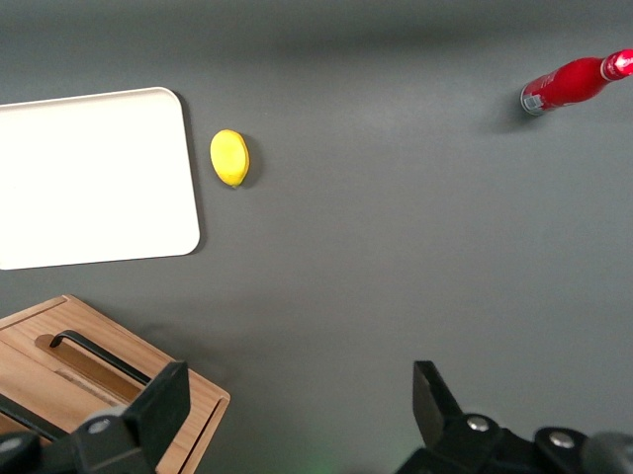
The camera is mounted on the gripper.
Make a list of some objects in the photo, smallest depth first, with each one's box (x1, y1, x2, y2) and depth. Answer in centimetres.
- red bottle: [520, 49, 633, 116], 41.9 cm
- wooden box: [0, 295, 229, 474], 49.6 cm
- yellow lemon: [210, 129, 249, 188], 57.1 cm
- white tray: [0, 88, 200, 270], 62.3 cm

